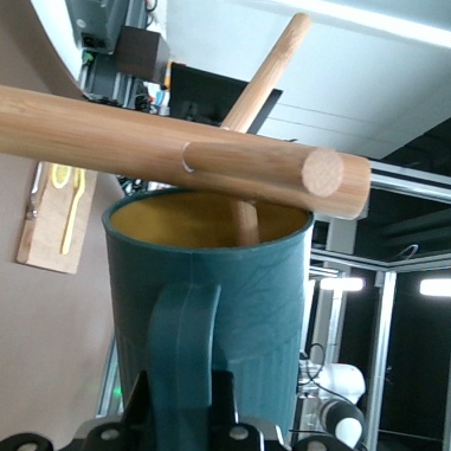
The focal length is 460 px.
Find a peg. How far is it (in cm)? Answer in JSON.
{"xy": [245, 223], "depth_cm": 18.2}
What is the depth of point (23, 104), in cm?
16.2
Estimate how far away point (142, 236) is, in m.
0.184
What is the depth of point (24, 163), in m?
0.616
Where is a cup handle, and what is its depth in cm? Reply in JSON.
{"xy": [184, 372], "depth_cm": 12.2}
